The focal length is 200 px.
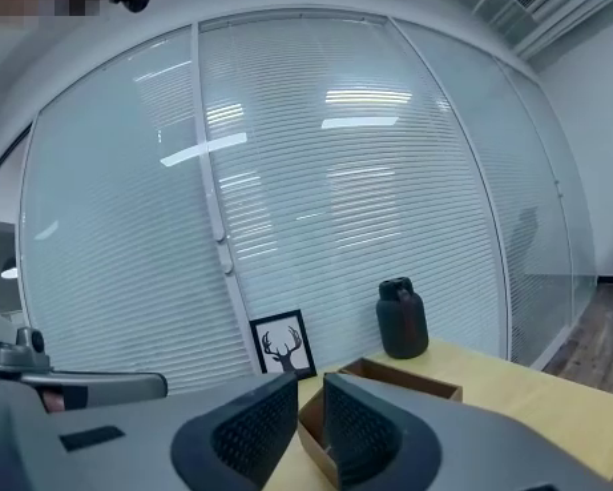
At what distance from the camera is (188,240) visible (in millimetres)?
586

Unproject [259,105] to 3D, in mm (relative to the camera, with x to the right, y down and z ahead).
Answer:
(-170, -519, 675)

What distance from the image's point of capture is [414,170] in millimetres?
699

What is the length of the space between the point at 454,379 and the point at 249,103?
1034 mm

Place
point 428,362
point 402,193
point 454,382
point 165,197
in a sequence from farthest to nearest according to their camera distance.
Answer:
point 402,193
point 165,197
point 428,362
point 454,382

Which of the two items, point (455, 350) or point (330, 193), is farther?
point (330, 193)

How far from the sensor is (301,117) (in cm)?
68.2

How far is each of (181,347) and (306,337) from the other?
1.342ft

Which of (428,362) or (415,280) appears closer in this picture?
(428,362)

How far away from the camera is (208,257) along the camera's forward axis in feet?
1.918

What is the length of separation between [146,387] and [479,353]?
2.084 feet

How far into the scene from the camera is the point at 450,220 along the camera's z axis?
0.692 metres

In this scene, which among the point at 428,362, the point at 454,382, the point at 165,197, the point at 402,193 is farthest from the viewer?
the point at 402,193

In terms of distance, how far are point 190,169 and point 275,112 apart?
358 mm

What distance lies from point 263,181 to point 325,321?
0.486 m

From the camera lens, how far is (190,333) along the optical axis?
54.2cm

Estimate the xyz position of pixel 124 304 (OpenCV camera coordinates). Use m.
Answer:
(-0.621, 0.175, 0.525)

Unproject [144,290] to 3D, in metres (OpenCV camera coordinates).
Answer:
(-0.533, 0.131, 0.543)

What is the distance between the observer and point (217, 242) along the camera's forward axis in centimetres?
56.8

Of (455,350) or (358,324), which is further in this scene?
(358,324)

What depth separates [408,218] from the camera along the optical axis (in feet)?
2.203

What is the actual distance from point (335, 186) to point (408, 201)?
273 mm

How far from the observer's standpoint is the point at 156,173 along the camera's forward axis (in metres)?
0.602
